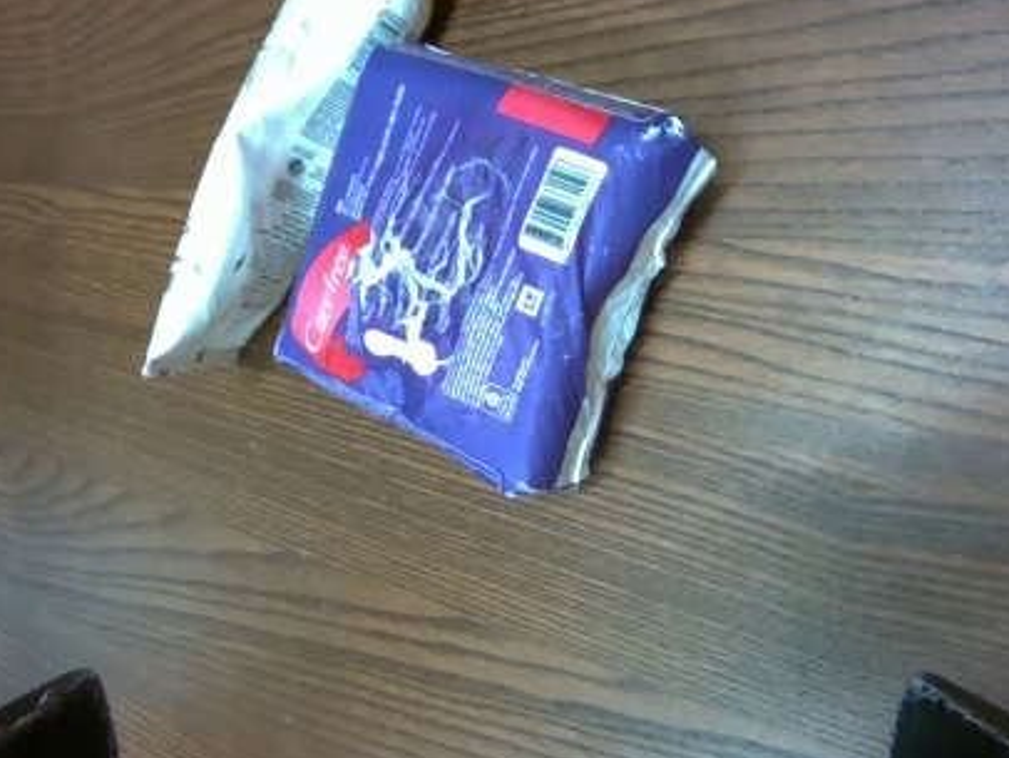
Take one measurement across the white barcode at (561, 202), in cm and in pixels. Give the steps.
True size ≈ 3.3 cm
Edges: (538, 255), (583, 156)
Size in pixels = √((583 − 538)² + (255 − 156)²) = 109 px
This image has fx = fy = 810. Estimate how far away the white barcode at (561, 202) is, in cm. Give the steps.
Depth = focal length × true size ÷ size in pixels = 810 × 3.3 ÷ 109 = 24.5 cm
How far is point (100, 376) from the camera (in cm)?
45.6
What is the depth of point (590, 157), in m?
0.244
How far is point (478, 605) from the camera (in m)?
0.335
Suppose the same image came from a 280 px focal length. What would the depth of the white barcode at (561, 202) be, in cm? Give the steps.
Depth = focal length × true size ÷ size in pixels = 280 × 3.3 ÷ 109 = 8.5 cm
